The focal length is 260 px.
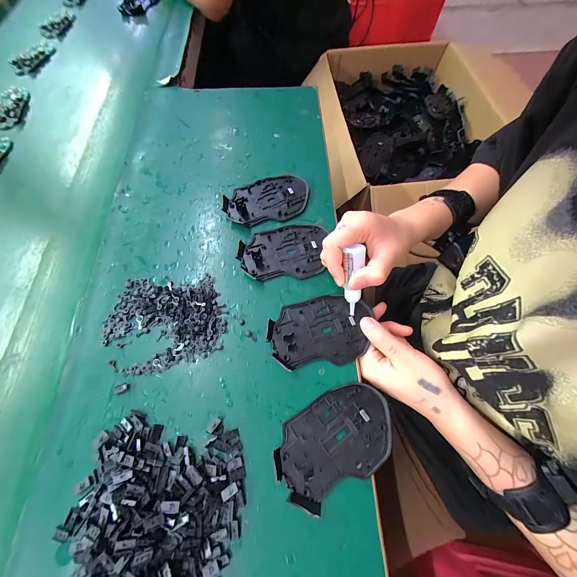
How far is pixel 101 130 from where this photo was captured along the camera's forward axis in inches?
16.30

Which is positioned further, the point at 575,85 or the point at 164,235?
the point at 164,235

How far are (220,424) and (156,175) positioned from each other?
0.34 metres

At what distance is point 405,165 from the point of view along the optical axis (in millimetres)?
655

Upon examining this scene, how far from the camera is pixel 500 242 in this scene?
219mm

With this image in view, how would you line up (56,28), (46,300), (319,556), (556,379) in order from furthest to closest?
(56,28)
(46,300)
(319,556)
(556,379)

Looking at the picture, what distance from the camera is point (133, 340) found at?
270 millimetres

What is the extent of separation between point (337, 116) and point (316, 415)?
24.43 inches

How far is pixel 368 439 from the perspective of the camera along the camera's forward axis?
236 millimetres

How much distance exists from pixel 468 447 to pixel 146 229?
42.3 cm

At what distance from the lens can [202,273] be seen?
11.91 inches

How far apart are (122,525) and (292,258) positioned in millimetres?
281

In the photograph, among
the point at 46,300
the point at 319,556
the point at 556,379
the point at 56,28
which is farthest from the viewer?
the point at 56,28

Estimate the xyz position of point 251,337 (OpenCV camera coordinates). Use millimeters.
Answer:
(-40, 53, 274)

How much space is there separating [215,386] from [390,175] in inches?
25.12

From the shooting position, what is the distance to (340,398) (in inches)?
9.85

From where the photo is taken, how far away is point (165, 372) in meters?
0.26

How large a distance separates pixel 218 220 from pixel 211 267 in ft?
0.23

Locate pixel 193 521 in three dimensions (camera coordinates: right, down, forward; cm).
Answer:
(-7.6, 18.6, 20.4)

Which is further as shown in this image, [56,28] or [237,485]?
[56,28]

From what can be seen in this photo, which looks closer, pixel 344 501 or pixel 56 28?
pixel 344 501

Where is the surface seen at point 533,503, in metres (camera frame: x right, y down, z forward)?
(0.208, 0.183, 0.217)

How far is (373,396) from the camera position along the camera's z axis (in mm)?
249
